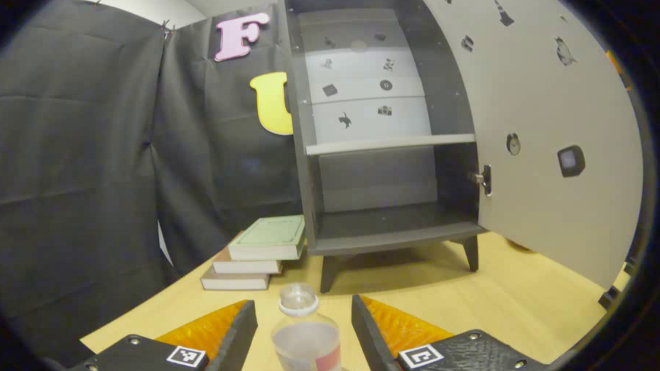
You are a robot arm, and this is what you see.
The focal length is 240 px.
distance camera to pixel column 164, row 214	92.0 cm
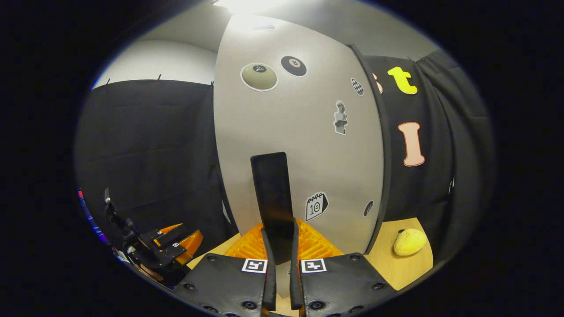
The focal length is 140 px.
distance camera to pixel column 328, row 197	18.3 cm
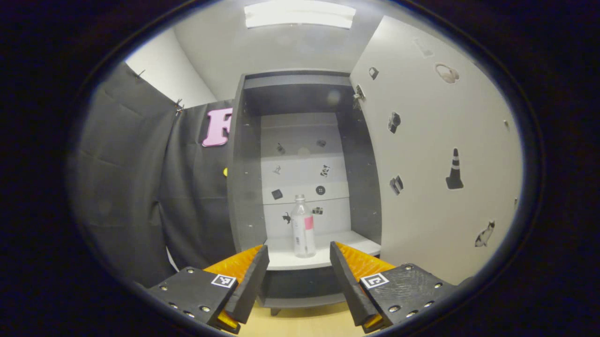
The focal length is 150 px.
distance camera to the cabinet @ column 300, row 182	66.7 cm
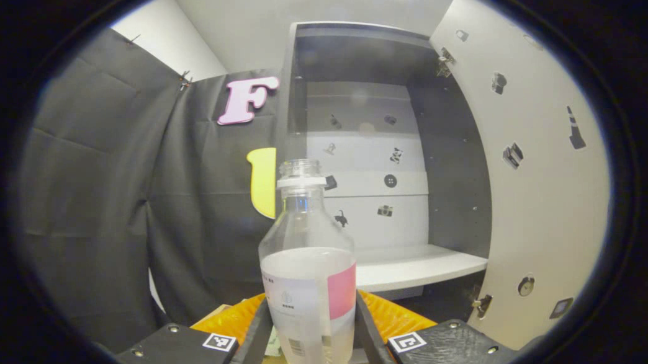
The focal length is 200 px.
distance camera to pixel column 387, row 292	49.6 cm
